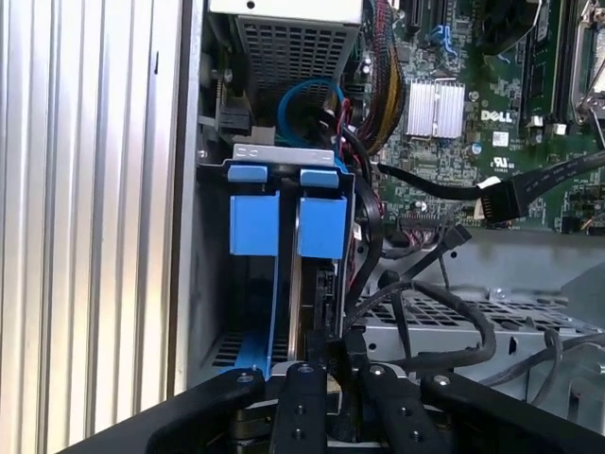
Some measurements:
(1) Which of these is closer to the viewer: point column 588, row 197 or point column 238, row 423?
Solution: point column 238, row 423
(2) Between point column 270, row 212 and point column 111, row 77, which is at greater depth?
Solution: point column 111, row 77
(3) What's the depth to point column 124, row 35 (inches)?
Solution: 12.2
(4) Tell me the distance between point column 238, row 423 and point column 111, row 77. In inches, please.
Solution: 12.2
